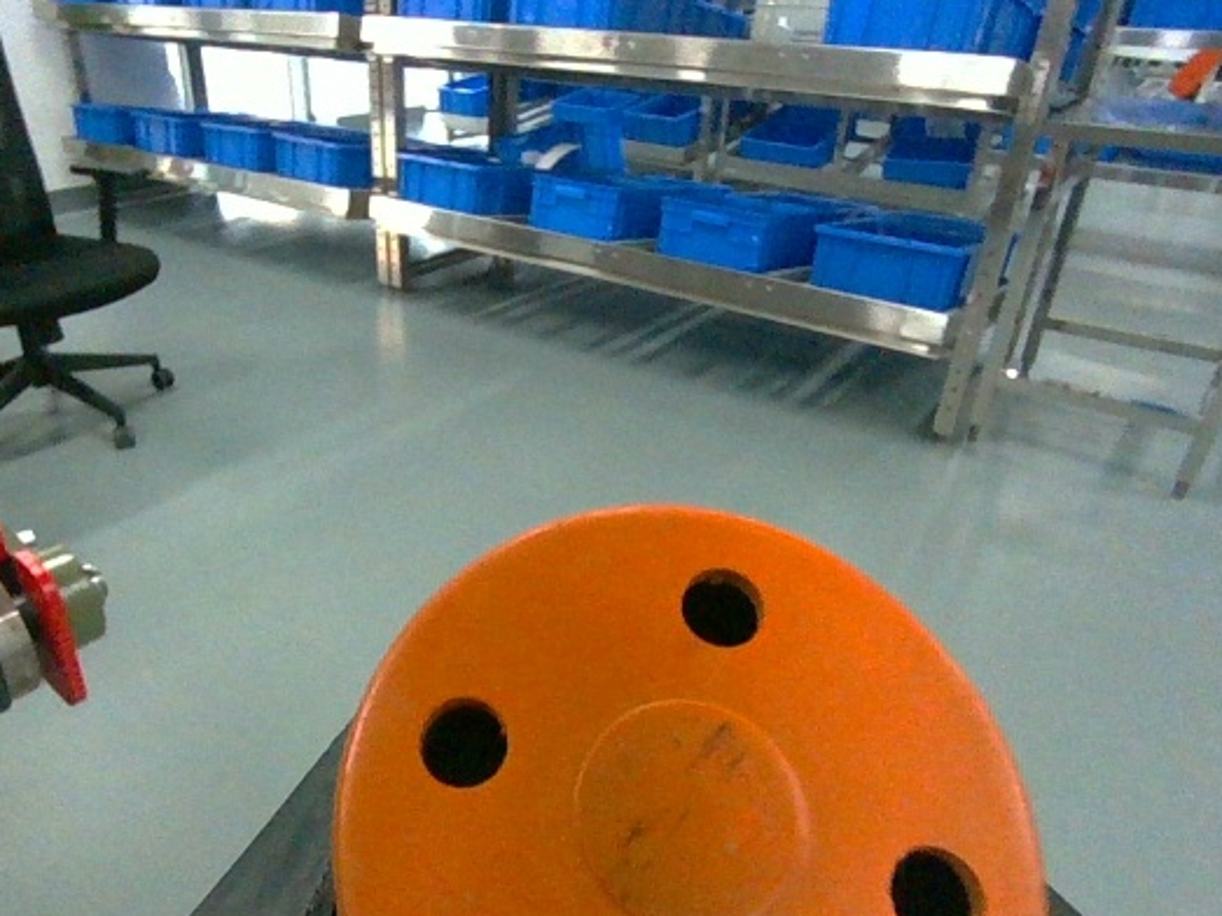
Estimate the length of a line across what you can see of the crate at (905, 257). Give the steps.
Real span: about 35.7 cm
Edges: (816, 239), (970, 270)
Span in pixels = sqrt((970 - 816)^2 + (270 - 239)^2) = 157 px
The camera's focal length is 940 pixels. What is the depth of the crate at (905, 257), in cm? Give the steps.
Depth = focal length * real span / span in pixels = 940 * 35.7 / 157 = 213.7 cm
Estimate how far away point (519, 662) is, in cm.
6.8
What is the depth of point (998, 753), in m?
0.066
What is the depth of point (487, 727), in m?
0.069
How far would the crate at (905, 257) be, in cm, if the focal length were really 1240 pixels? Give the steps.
Depth = focal length * real span / span in pixels = 1240 * 35.7 / 157 = 282.0 cm
